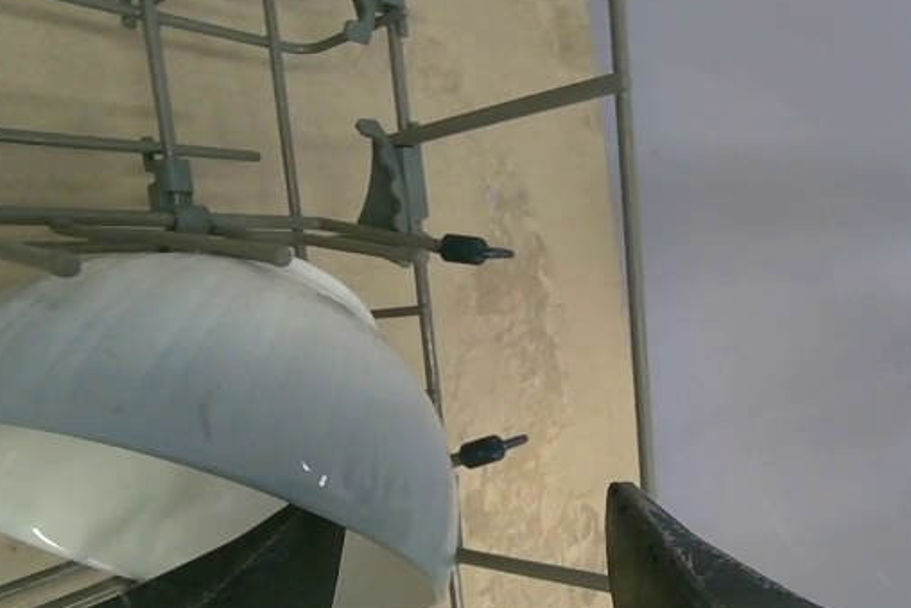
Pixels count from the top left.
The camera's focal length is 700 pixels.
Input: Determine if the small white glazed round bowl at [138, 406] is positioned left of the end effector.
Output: yep
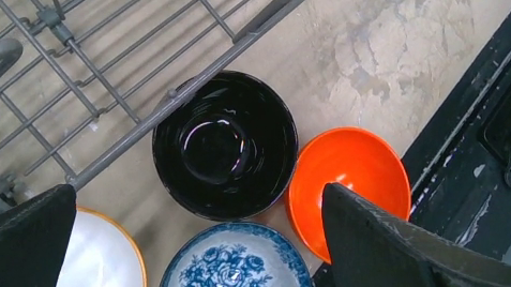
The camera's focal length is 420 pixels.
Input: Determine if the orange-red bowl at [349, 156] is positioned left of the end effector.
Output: nope
